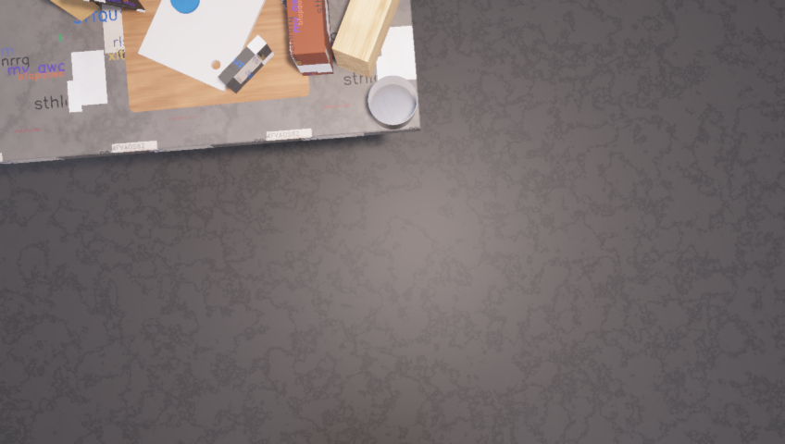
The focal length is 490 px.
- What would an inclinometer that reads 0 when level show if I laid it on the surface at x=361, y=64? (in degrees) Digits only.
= 89
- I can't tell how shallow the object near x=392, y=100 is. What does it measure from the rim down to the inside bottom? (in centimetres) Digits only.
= 4
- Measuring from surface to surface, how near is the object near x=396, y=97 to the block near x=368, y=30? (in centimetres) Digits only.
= 2
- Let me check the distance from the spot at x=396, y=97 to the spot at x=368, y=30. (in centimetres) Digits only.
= 13
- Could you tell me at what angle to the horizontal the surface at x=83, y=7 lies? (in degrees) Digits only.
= 90
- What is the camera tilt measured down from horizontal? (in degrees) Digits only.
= 89
